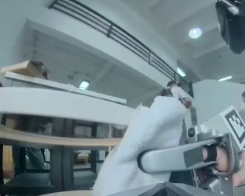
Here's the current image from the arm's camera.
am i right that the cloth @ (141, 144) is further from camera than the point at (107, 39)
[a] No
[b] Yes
[a] No
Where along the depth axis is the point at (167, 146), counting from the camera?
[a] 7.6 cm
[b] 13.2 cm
[b] 13.2 cm
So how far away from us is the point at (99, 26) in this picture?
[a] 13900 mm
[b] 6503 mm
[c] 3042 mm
[c] 3042 mm
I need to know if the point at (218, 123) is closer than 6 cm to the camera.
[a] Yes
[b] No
[b] No
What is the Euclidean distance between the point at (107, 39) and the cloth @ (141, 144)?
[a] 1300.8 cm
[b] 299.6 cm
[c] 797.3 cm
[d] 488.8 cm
[b] 299.6 cm
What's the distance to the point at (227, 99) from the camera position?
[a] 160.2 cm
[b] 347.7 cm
[b] 347.7 cm
